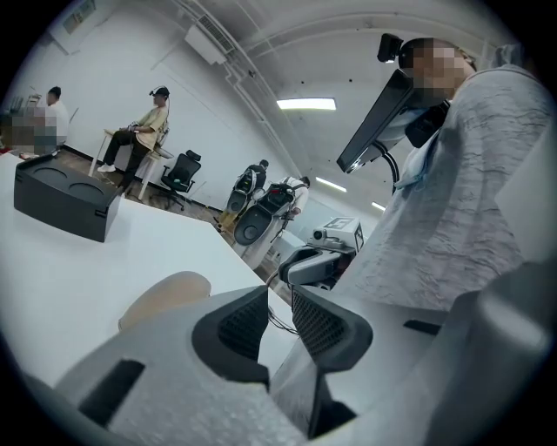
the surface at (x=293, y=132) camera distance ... 326 cm.
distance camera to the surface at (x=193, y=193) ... 292 cm.
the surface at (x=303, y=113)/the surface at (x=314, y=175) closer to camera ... The surface at (x=303, y=113).
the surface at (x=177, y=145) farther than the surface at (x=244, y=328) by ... 201 cm.
